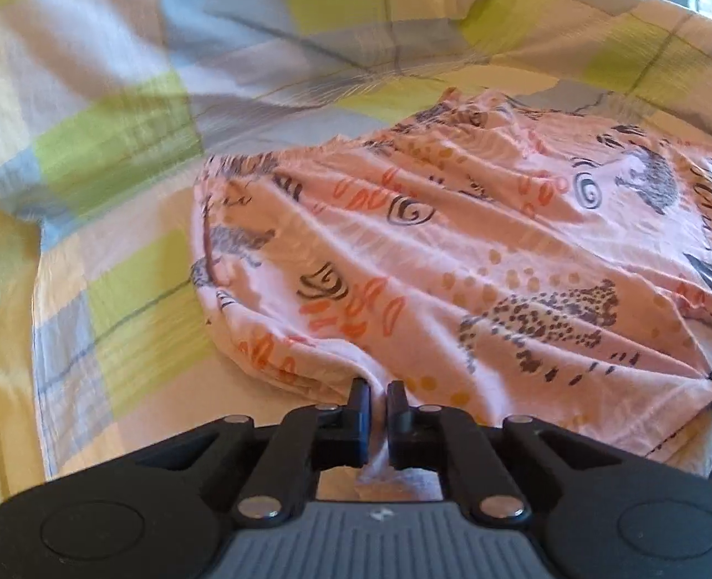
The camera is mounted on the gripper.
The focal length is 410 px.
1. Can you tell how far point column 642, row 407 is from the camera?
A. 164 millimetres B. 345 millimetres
A. 164 millimetres
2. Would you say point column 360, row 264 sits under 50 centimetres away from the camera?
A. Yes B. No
A. Yes
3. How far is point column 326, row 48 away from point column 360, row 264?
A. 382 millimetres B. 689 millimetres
A. 382 millimetres
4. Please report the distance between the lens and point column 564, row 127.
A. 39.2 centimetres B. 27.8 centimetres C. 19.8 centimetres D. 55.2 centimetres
A. 39.2 centimetres
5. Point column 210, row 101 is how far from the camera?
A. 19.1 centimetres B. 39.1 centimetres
B. 39.1 centimetres
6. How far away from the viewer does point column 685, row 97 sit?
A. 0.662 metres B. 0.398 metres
B. 0.398 metres
